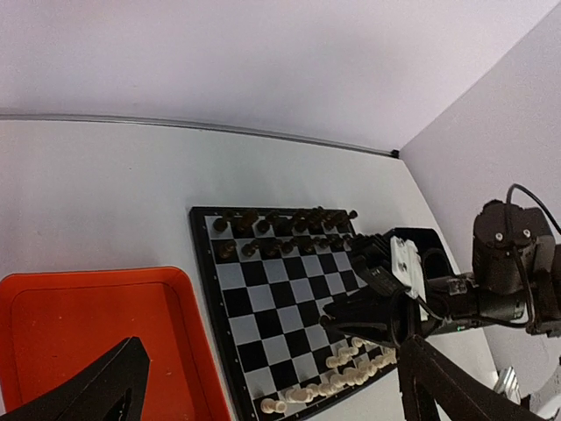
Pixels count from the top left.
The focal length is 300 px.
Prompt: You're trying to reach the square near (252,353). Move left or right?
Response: left

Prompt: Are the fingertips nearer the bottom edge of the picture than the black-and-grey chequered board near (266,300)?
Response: yes

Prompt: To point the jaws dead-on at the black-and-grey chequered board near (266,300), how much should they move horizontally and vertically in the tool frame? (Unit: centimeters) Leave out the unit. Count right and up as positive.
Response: [-0.7, -16.2]

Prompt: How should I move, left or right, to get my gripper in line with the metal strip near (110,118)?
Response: left

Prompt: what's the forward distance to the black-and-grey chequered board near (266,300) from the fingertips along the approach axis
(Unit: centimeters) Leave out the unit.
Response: 20.3

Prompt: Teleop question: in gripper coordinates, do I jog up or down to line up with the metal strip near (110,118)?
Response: up

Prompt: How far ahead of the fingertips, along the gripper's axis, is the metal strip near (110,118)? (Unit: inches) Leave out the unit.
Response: 13.7

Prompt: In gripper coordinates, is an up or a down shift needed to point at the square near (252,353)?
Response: down

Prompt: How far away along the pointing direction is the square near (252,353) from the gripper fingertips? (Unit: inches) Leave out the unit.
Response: 5.5

